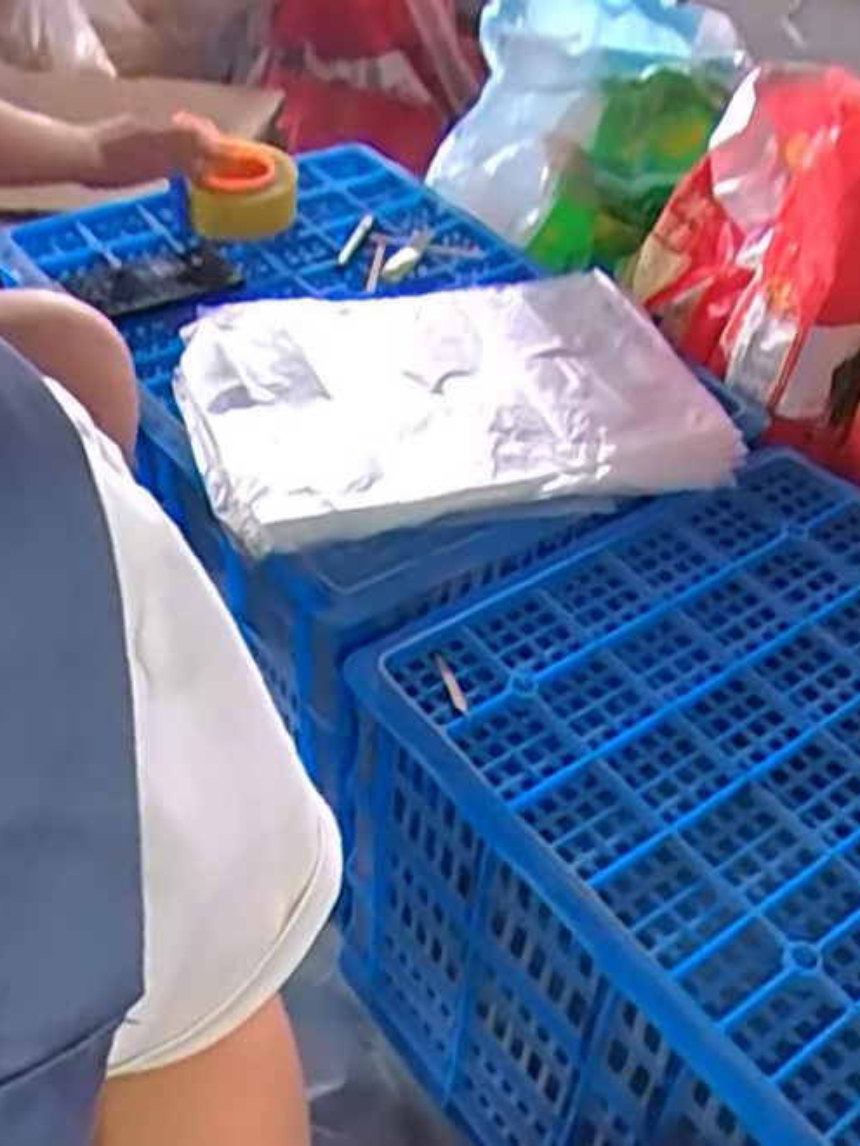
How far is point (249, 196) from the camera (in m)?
1.224
